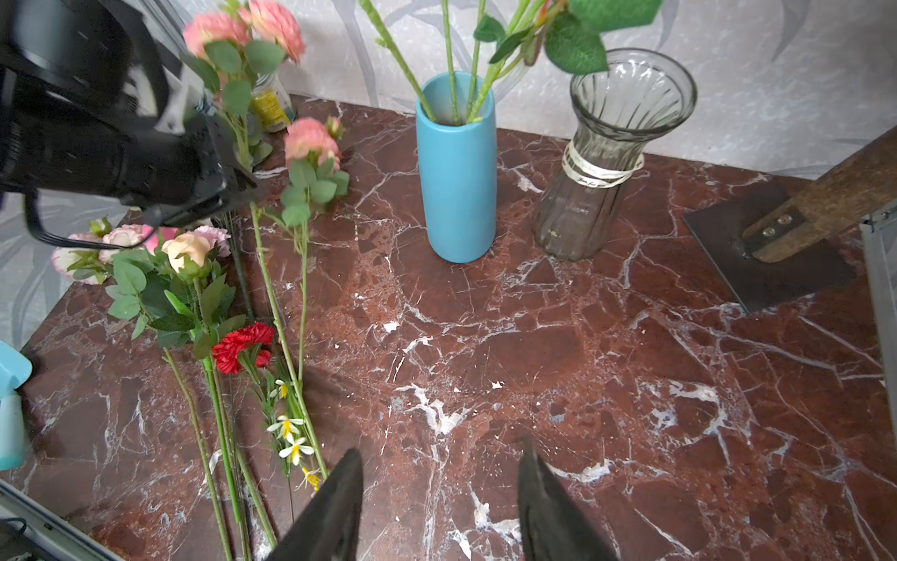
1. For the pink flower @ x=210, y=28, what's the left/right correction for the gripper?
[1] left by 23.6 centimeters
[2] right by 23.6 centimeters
1
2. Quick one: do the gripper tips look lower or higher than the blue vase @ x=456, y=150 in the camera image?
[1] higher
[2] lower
2
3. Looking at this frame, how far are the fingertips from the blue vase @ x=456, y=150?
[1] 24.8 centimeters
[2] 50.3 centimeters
1
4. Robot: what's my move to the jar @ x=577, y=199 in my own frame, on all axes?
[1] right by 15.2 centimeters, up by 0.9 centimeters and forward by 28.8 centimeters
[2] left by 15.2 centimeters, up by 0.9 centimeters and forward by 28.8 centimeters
1
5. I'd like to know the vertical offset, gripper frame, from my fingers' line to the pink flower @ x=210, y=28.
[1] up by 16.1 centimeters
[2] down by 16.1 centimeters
1
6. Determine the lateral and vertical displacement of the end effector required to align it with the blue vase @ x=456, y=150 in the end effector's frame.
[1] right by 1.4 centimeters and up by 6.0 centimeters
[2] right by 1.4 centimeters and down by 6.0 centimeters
1
